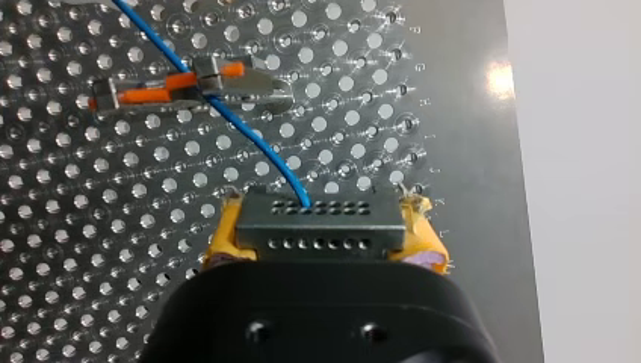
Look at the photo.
### depth from camera for the point at (591,206)
Report lengths in cm. Roughly is fine. Number only.
31

### Where along the depth axis is the point at (156,64), counting from the camera? Report lengths in cm. Roughly is fine. Number only.
28

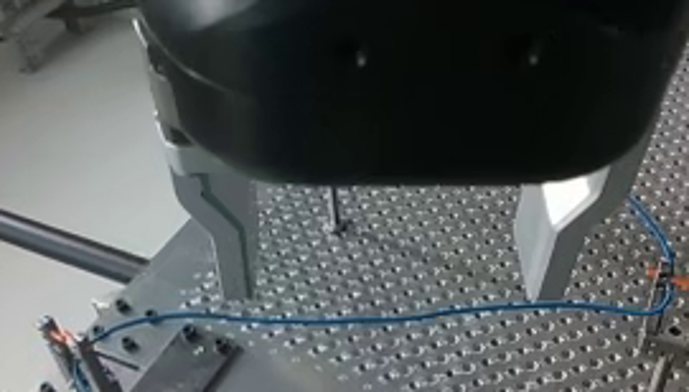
### depth from camera for the point at (316,288)
Report lengths in cm. Roughly is fine. Number only.
63

### Where along the depth axis is the point at (72,212), counting from the camera? Report lengths in cm. Roughly is fine. Number only.
180

